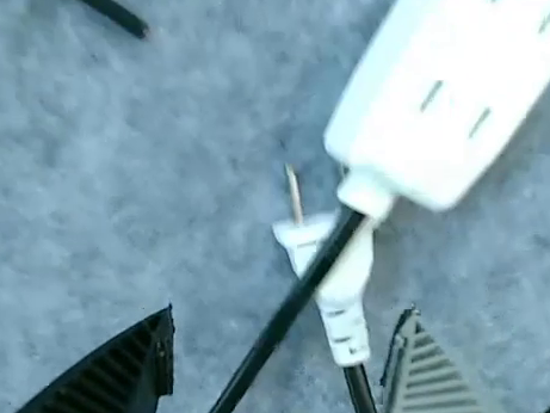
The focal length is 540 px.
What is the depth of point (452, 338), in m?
0.154
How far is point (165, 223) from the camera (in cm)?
13.7
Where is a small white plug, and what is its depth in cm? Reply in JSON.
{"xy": [301, 236], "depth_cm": 13.3}
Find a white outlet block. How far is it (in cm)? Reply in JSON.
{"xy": [473, 42], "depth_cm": 10.4}
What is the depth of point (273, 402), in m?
0.164
